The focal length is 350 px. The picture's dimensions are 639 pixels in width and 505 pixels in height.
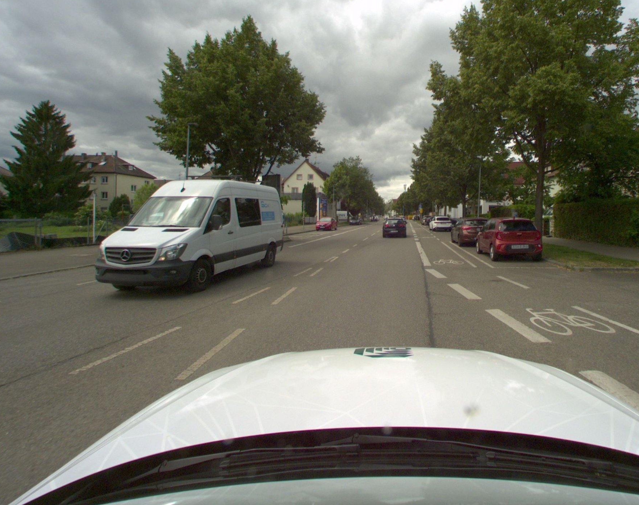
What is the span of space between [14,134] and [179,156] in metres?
58.2

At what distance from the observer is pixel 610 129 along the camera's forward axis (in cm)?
1010

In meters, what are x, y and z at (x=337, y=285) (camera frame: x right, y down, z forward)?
(0.48, 0.72, 8.12)

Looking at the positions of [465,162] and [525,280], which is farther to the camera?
[465,162]

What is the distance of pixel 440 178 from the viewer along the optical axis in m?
29.8

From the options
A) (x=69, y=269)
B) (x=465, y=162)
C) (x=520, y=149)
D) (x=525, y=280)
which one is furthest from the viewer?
(x=465, y=162)

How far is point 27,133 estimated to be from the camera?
6285 cm

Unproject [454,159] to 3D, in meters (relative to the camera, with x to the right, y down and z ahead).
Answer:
(12.53, -8.39, 30.18)

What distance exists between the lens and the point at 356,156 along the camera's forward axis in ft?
212

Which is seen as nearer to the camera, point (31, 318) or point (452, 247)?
point (31, 318)

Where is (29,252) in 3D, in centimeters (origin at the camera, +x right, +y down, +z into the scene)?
(-1093, -14, 1570)

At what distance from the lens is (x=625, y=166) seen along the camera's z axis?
1332cm

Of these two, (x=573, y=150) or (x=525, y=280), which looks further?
(x=573, y=150)

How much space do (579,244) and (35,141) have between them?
74.9 metres

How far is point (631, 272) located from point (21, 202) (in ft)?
247

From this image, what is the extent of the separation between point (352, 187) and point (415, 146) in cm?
3084

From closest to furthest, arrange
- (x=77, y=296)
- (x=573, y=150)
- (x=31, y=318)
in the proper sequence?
(x=31, y=318) → (x=77, y=296) → (x=573, y=150)

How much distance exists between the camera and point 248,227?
1008 centimetres

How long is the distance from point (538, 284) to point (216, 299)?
267 inches

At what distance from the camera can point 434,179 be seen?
33460 millimetres

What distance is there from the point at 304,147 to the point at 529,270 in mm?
14939

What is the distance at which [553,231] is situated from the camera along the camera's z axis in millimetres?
19779

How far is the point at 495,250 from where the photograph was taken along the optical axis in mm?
10894
